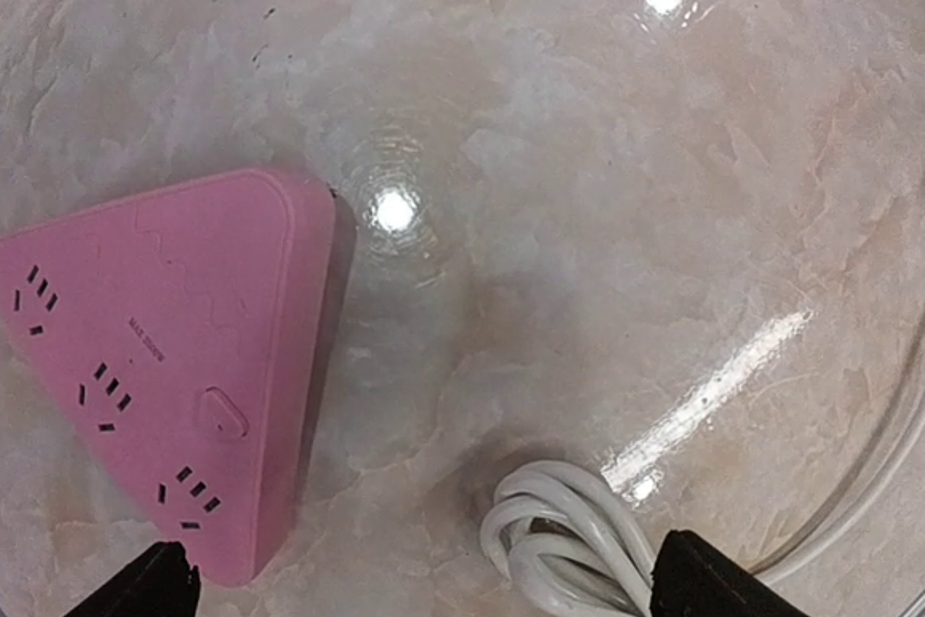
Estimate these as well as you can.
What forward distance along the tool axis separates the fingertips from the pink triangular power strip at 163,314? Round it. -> The pink triangular power strip at 163,314: 3 in.
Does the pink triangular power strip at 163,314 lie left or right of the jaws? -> From what I can see, left.
